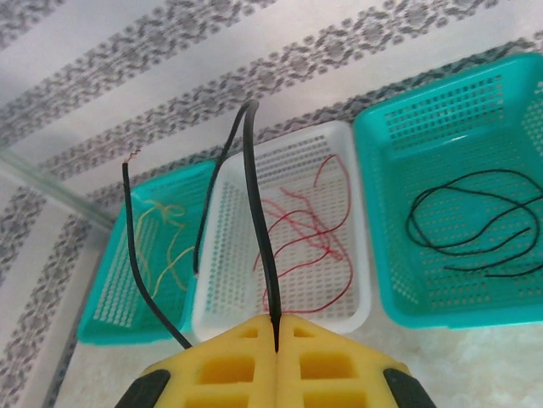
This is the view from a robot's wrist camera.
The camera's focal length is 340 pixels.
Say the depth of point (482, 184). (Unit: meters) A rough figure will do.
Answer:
0.49 meters
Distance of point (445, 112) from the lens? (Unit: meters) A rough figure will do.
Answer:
0.53 meters
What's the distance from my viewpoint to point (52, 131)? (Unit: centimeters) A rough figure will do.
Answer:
69 centimeters
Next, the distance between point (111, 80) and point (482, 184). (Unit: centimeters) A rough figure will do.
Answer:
63 centimeters
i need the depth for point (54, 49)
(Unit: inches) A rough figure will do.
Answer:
21 inches
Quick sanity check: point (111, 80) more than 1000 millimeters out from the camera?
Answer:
no
